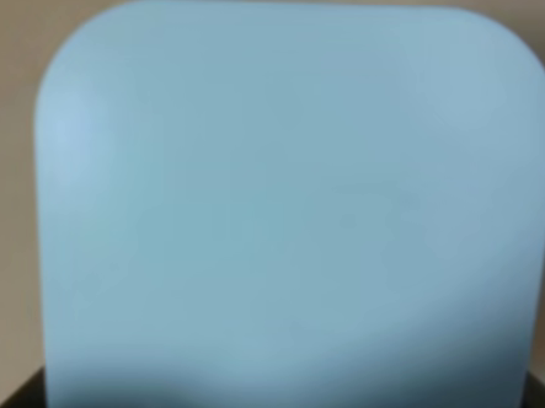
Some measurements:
Operator: What's the spatial distance between the case at pixel (290, 234) and pixel (397, 240)? Reply in plain English.
Robot: The straight-line distance between the case at pixel (290, 234) and pixel (397, 240) is 12mm.
Operator: Now find how far pixel (131, 294) is from pixel (354, 52). Reply in plain English.
Robot: The distance separating pixel (354, 52) and pixel (131, 294) is roughly 37mm.
Operator: How much distance separates the camera from the case at pixel (290, 234)? Reply in plain English.
Robot: The distance from the camera to the case at pixel (290, 234) is 84mm.
